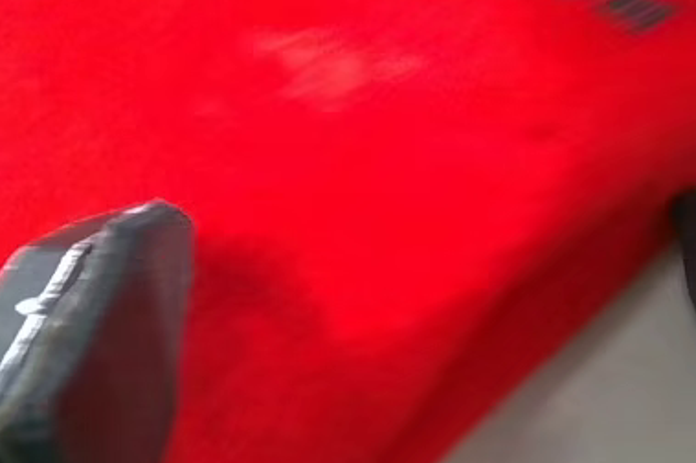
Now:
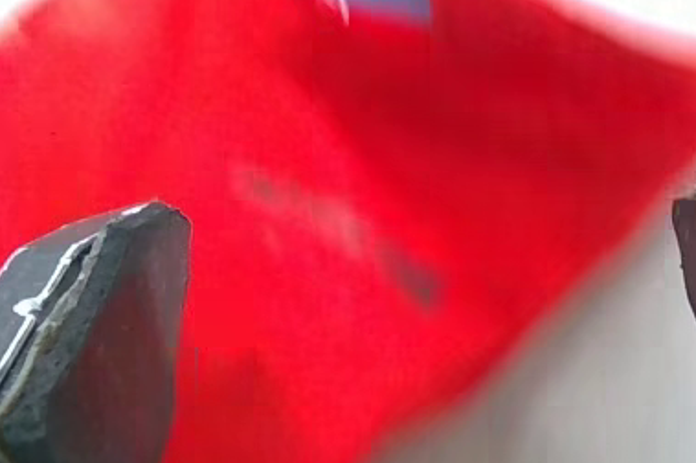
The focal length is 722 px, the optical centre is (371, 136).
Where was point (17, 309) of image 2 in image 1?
on the gripper
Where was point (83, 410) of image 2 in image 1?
on the gripper
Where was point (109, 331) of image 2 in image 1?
on the gripper
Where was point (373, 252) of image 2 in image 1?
moved
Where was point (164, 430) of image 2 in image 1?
on the gripper
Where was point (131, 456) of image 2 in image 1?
on the gripper
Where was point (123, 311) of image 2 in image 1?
on the gripper
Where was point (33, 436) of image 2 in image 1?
on the gripper
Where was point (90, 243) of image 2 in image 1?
on the gripper
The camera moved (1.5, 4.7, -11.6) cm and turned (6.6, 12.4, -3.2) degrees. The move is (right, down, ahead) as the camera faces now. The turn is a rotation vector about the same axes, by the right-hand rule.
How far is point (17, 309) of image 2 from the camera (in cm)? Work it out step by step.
In image 1: it moves with the camera, so can't triangulate
Depth ≈ 6.6 cm
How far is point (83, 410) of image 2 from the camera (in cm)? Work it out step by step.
In image 1: it moves with the camera, so can't triangulate
Depth ≈ 6.3 cm
